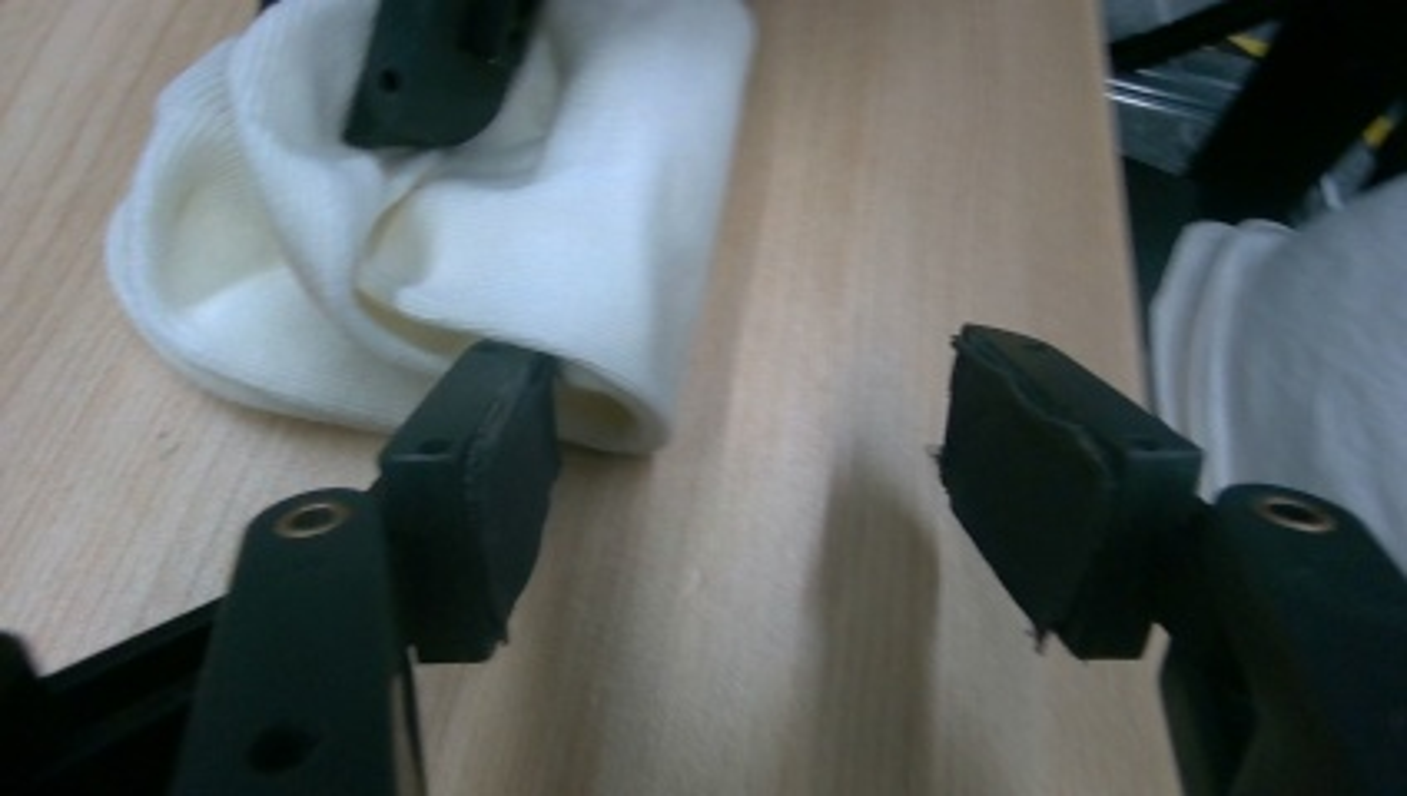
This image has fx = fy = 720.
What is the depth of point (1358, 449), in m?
0.144
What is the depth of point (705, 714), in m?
0.098
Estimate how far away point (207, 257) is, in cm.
9.6
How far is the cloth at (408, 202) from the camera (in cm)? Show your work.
Physical size ≈ 7.5 cm
Endpoints: (133, 178), (715, 229)
Size in pixels = √((715 − 133)² + (229 − 178)²) = 584 px
Depth = focal length × physical size ÷ size in pixels = 720 × 7.5 ÷ 584 = 9.2 cm
